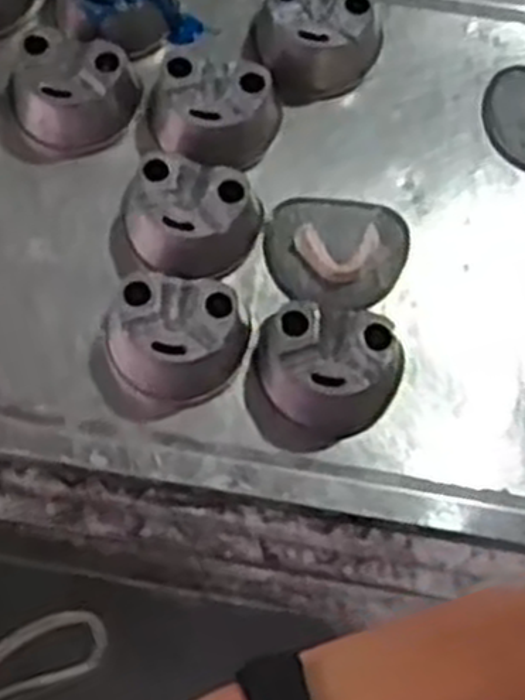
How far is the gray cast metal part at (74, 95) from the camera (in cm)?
92.6
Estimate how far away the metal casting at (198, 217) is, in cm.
88.1
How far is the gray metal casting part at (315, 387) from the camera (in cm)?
83.8
